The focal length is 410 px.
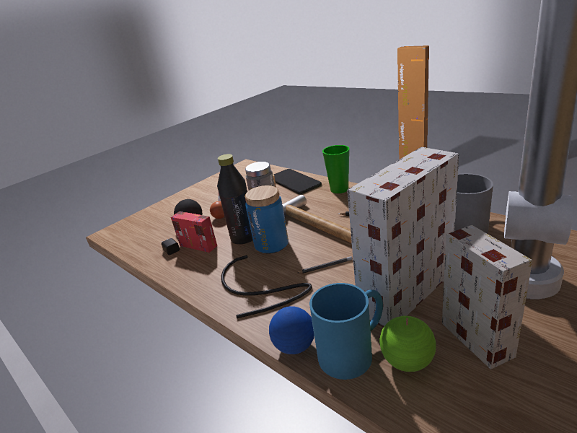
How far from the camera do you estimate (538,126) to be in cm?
55.2

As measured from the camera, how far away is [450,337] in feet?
1.898

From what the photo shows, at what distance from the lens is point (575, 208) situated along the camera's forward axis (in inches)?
94.82

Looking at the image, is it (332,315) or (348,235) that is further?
(348,235)

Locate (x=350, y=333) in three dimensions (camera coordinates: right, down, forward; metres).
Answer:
(0.077, 0.144, 0.504)

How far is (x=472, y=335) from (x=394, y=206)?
0.663 feet

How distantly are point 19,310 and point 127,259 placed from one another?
189.8 centimetres

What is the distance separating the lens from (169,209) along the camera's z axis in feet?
3.566

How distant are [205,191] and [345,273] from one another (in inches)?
22.22

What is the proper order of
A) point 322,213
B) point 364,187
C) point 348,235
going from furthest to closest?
point 322,213
point 348,235
point 364,187

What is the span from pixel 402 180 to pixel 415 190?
21 mm

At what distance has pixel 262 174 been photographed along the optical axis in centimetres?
95.6

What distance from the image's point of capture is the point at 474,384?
0.509 m

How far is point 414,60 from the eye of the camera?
2.643m

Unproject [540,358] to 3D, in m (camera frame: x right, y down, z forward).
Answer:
(0.326, 0.183, 0.528)

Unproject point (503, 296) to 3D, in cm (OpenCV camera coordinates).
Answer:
(24.6, 9.1, 46.8)

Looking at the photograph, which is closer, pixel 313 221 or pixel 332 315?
pixel 332 315

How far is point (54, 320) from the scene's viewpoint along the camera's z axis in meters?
2.194

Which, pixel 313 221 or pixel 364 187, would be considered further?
pixel 313 221

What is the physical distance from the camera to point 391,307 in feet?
1.923

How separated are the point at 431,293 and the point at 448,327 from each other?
8.1 centimetres

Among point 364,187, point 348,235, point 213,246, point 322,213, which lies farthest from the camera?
point 322,213

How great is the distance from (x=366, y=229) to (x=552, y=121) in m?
0.283
